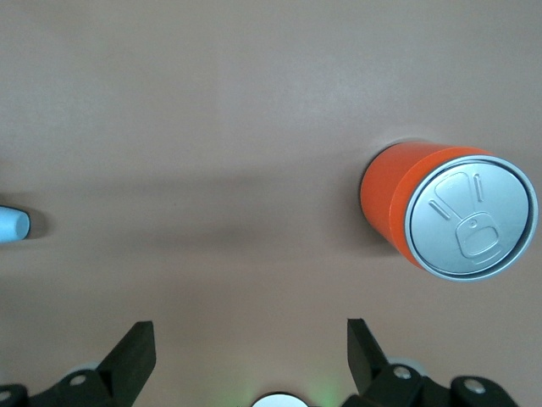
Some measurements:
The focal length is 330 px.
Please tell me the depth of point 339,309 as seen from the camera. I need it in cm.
65.4 centimetres
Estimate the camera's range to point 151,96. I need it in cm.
57.4 centimetres
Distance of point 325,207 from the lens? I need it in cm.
60.8 centimetres
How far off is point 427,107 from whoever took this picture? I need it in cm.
56.3 centimetres
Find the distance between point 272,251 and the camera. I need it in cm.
63.1 centimetres
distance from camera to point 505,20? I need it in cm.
52.9 centimetres
